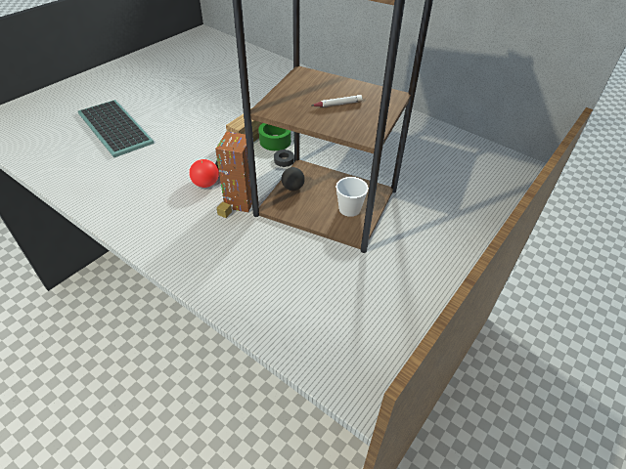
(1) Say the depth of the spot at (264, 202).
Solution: 132 cm.
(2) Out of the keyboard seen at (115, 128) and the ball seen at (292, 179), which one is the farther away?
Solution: The keyboard.
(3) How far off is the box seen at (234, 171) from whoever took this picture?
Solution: 121 cm.
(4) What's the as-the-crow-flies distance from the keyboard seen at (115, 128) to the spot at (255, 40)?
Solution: 78 cm.
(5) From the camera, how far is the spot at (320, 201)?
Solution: 133 cm.
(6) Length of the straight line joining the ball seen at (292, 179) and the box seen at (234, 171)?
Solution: 17 cm.
